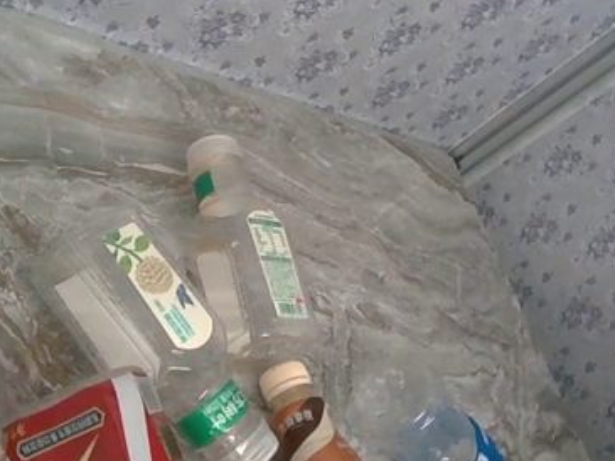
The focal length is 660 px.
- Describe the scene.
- Several plastic bottles lie on a grey and brown marble-patterned surface, along with a red and white package at the lower left. Two of the bottles are clear with green and cream labels, and one near the bottom is brown. Behind them is a pale backdrop with a purple-grey floral pattern.
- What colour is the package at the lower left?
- It is mainly red, with some white.
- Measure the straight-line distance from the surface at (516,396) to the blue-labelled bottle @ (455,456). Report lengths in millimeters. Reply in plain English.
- approx 216mm
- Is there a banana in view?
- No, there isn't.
